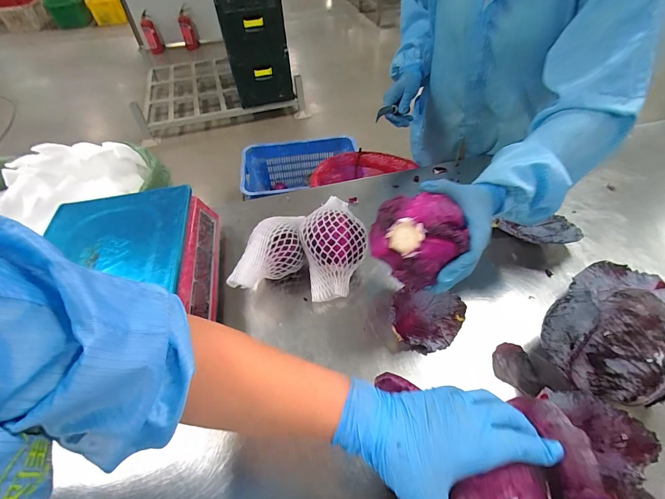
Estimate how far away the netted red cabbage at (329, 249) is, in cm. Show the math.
Opposite edges: (328, 198), (347, 296)
Actual size ≈ 16.8 cm
Apparent size = √((347 - 328)² + (296 - 198)²) = 100 px
Focal length ≈ 330 px
Distance = focal length × actual size / apparent size = 330 × 16.8 / 100 = 55.4 cm
